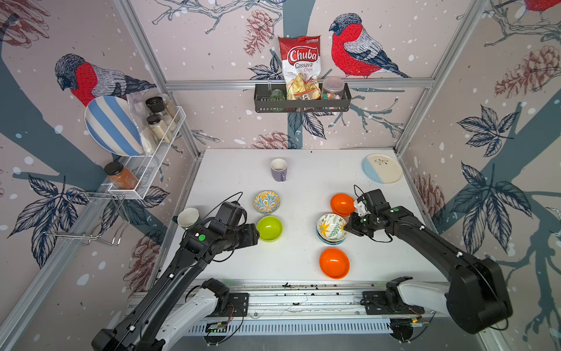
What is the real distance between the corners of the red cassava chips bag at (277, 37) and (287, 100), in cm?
22.7
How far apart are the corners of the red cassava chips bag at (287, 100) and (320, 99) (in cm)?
14.2
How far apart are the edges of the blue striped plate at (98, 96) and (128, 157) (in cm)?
20.2
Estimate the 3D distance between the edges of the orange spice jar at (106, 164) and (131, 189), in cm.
9.6
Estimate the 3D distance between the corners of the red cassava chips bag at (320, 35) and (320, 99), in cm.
24.3
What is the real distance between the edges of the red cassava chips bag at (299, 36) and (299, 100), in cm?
23.1
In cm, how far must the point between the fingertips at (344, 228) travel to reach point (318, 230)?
10.6
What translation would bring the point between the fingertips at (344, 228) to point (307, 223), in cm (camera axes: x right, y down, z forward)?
-13.7, 0.4, 10.2
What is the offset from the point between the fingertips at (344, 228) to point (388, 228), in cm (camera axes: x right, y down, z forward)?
6.4, -6.8, -23.6
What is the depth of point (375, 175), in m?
1.116
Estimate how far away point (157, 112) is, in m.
0.813
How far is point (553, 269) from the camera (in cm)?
55.4
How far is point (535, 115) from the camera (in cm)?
58.4
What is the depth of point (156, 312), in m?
0.406
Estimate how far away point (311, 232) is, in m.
0.924
